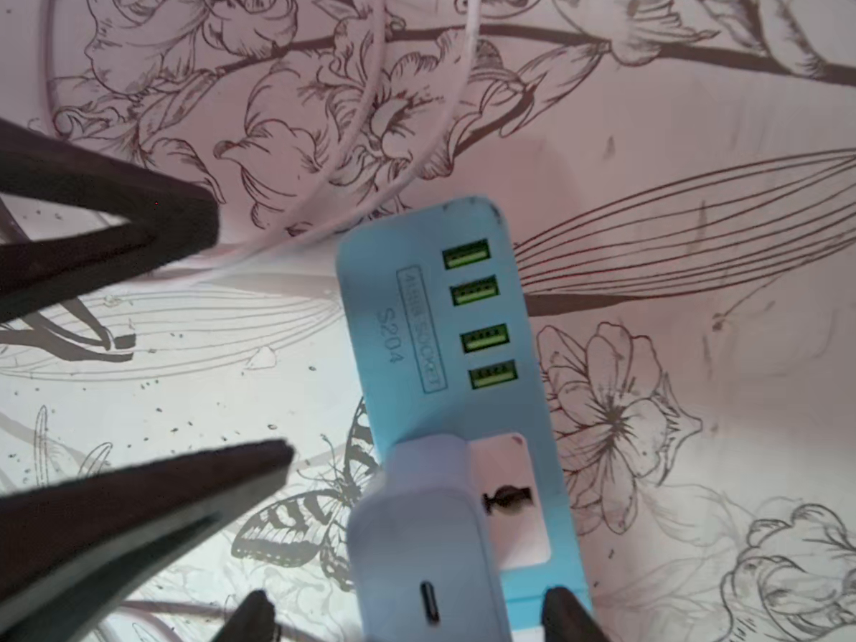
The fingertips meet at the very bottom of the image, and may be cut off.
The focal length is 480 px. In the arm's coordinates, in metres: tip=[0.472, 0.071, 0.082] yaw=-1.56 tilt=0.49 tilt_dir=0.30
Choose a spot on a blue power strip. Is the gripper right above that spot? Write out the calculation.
Blue power strip: at (426, 267)
Where the gripper would land: (409, 619)
Gap right in the image ~ -0.001 m
Gap up in the image ~ 0.071 m
Image right, in the arm's axes = (cos(yaw), sin(yaw)) = (cos(-1.56), sin(-1.56)) = (0.011, -1.000)
Image up, in the arm's axes = (-sin(yaw), cos(yaw)) = (1.000, 0.011)
Move = gap right * image right + gap up * image up = -0.001 * (0.011, -1.000) + 0.071 * (1.000, 0.011) = (0.071, 0.002) m
New position = tip + move = (0.472, 0.071) + (0.071, 0.002) = (0.543, 0.073) m
Length of the move = sqrt(0.071**2 + 0.002**2) = 0.071 m
Lined up (within 0.02 m)? 0.071 >= 0.02, so no
